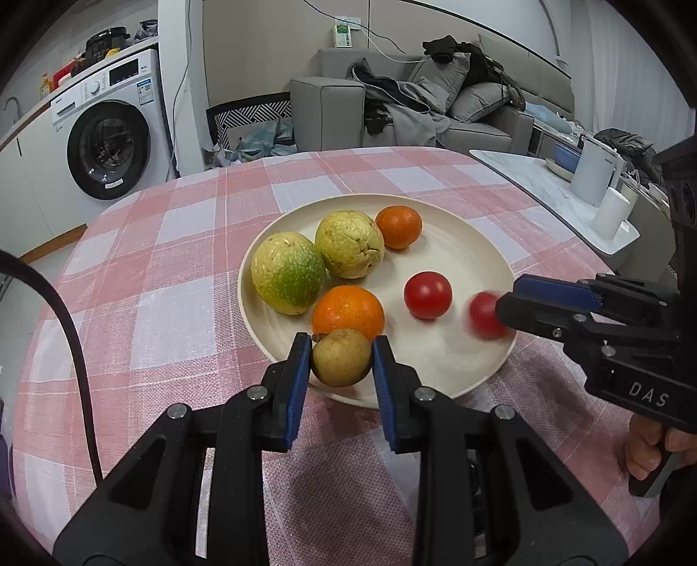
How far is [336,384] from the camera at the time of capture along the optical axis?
0.11 metres

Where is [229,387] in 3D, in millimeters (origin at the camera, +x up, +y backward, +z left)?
(-68, -138, 66)

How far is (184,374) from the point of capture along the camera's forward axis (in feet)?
0.46

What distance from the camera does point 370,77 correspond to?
41.34 inches

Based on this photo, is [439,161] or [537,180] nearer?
[439,161]

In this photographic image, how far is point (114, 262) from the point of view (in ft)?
0.71

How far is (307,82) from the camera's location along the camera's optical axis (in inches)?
39.00

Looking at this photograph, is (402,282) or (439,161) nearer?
(402,282)

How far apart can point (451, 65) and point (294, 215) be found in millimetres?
1528

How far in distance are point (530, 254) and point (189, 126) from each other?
4.215 ft

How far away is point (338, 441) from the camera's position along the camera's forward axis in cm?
11.8

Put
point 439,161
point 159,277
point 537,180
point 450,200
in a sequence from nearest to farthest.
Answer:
1. point 159,277
2. point 450,200
3. point 439,161
4. point 537,180

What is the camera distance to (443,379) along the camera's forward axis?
139mm

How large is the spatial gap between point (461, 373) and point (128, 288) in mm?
277

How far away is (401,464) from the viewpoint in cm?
10.8

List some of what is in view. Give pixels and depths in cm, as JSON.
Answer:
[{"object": "brown fruit", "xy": [341, 357], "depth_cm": 10.7}]

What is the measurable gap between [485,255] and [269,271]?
0.551 ft

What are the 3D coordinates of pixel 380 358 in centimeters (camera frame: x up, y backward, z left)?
(-3.5, -10.3, -1.6)
